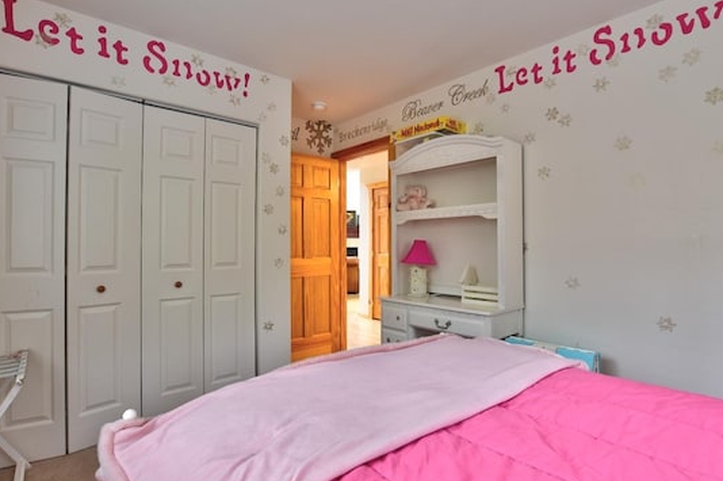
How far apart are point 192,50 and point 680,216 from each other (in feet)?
9.80

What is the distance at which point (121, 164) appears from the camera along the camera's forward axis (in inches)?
90.4

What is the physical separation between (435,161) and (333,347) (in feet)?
7.11

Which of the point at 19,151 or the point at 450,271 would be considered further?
the point at 450,271

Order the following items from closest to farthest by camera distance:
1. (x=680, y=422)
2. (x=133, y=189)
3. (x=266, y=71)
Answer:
1. (x=680, y=422)
2. (x=133, y=189)
3. (x=266, y=71)

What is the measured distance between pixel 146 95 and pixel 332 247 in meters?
2.11

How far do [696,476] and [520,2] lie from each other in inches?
84.8

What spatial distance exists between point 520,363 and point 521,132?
1.75 m

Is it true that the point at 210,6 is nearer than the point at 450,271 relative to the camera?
Yes

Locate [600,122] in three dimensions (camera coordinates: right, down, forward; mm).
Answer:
(1367, -674, 2293)

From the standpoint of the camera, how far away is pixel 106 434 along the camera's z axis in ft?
3.13

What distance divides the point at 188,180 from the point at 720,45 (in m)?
2.96

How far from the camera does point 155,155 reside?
7.96 feet

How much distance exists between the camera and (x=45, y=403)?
80.5 inches

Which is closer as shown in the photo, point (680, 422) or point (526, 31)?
point (680, 422)

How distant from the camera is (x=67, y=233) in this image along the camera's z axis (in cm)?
212

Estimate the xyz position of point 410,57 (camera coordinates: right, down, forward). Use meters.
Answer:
(0.33, -1.23, 2.67)

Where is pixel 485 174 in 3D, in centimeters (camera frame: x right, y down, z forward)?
(89, -48, 285)

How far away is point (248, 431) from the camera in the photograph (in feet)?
3.02

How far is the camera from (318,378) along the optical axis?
1270mm

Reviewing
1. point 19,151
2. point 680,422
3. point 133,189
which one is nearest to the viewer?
point 680,422

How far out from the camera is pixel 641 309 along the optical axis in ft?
7.01

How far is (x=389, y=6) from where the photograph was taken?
2.09m
